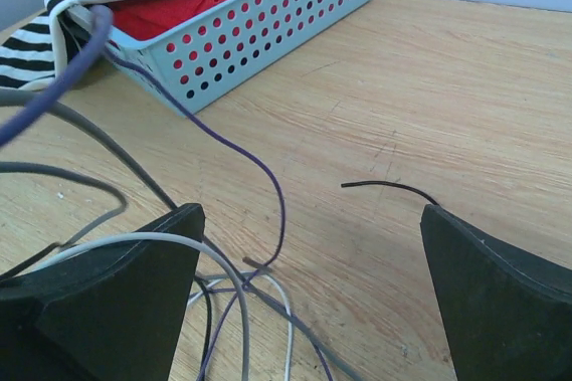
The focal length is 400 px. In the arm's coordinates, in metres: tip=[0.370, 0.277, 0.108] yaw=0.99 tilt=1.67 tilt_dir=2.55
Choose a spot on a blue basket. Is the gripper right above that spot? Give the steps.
Blue basket: at (215, 50)
Spot straight below the gripper: (344, 321)
Offset right in the picture ≈ -0.095 m
Offset up in the picture ≈ 0.213 m
Picture right, in the arm's axes = (cos(yaw), sin(yaw)) = (cos(0.99), sin(0.99)) = (0.549, 0.836)
Picture up, in the arm's axes = (-sin(yaw), cos(yaw)) = (-0.836, 0.549)
Move = offset right * picture right + offset up * picture up = -0.095 * (0.549, 0.836) + 0.213 * (-0.836, 0.549) = (-0.230, 0.038) m
New position = tip + move = (0.370, 0.277) + (-0.230, 0.038) = (0.140, 0.315) m
Length of the move = sqrt((-0.230)^2 + 0.038^2) = 0.233 m
Lined up (within 0.02 m)? 0.233 >= 0.02, so no
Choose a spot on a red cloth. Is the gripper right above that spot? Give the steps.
Red cloth: at (168, 8)
Spot straight below the gripper: (344, 321)
Offset right in the picture ≈ -0.161 m
Offset up in the picture ≈ 0.301 m
Picture right, in the arm's axes = (cos(yaw), sin(yaw)) = (cos(0.99), sin(0.99)) = (0.549, 0.836)
Picture up, in the arm's axes = (-sin(yaw), cos(yaw)) = (-0.836, 0.549)
Move = offset right * picture right + offset up * picture up = -0.161 * (0.549, 0.836) + 0.301 * (-0.836, 0.549) = (-0.340, 0.031) m
New position = tip + move = (0.370, 0.277) + (-0.340, 0.031) = (0.030, 0.308) m
Length of the move = sqrt((-0.340)^2 + 0.031^2) = 0.341 m
Lined up (within 0.02 m)? 0.341 >= 0.02, so no
